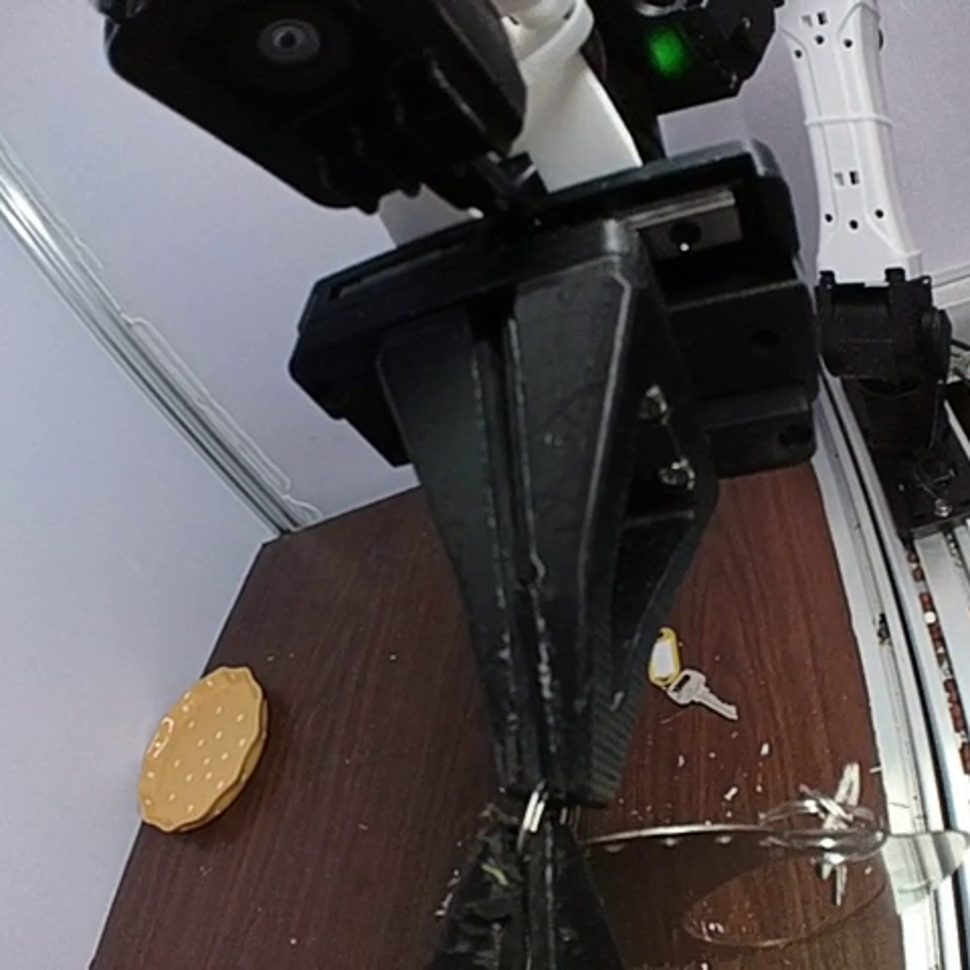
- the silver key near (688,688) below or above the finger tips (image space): above
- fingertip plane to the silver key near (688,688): 27.3 cm
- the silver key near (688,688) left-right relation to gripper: right
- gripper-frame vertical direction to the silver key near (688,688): down
